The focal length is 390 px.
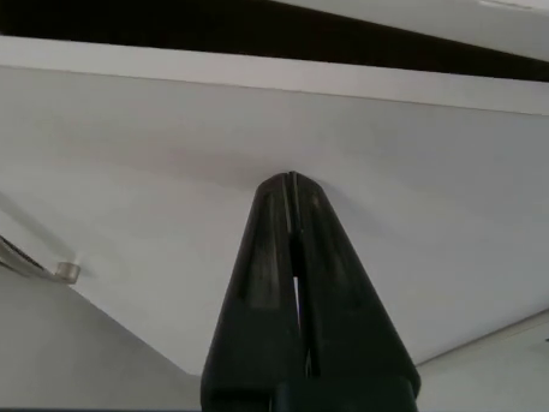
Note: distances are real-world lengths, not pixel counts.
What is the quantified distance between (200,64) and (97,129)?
0.188 feet

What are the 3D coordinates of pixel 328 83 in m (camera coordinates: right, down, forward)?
(0.017, -0.039, 0.126)

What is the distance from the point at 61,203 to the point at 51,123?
67 millimetres

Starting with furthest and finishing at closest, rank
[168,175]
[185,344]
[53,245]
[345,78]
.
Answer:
[185,344] > [53,245] > [168,175] > [345,78]

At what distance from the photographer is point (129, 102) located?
0.470 ft

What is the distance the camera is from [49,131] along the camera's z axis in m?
0.166

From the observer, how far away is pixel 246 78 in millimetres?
128

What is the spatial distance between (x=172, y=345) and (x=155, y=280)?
16.3cm

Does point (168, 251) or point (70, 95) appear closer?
point (70, 95)

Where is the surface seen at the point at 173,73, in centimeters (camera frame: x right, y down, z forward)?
(-3.4, -4.4, 13.1)

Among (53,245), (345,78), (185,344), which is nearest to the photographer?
(345,78)

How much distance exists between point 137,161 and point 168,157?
0.64 inches

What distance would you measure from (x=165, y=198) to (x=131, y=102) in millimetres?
58

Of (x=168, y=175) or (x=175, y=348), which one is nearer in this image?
(x=168, y=175)

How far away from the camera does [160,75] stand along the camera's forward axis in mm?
132

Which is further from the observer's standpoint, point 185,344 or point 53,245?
point 185,344

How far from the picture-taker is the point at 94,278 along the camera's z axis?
29.5cm

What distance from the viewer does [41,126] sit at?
0.537 ft

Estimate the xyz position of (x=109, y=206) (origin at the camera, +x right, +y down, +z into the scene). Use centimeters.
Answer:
(-8.7, 0.0, 20.5)

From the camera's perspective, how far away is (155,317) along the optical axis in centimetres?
34.4

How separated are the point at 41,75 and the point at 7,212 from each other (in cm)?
13.2

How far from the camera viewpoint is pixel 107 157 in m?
0.173

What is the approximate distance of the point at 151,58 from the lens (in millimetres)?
132
